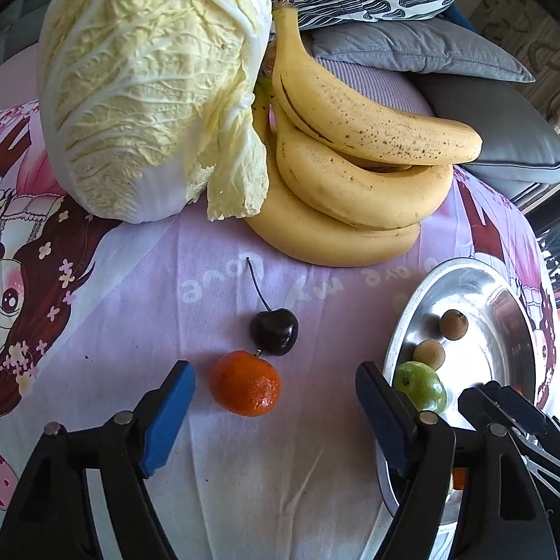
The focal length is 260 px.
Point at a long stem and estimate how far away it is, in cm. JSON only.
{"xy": [247, 257], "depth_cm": 17.0}
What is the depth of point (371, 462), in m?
0.149
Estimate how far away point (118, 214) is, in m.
0.130
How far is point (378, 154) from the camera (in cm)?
12.6
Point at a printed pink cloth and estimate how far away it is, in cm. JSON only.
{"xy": [60, 312], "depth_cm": 13.4}
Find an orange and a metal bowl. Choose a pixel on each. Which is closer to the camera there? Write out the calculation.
Orange: at (244, 384), depth ≈ 12.4 cm
Metal bowl: at (496, 349), depth ≈ 20.1 cm
Compare the depths: 12.4 < 20.1
Answer: orange
